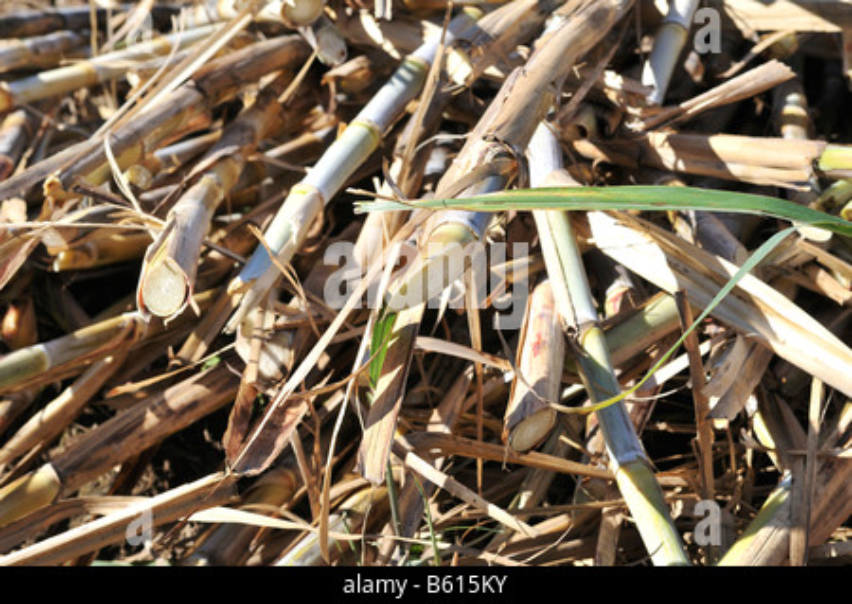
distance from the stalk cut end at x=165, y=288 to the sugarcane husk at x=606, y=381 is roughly 318 millimeters
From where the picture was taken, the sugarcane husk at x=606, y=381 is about 1088 millimeters away.
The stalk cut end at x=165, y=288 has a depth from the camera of 1100 millimeters.
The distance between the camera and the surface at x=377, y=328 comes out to 1054 millimeters.
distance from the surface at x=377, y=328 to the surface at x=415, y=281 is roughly 41 millimeters
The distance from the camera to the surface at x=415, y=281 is 1049 millimeters.
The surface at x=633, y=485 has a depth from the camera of 1055 millimeters.
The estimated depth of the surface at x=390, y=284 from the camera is 1078 millimeters.
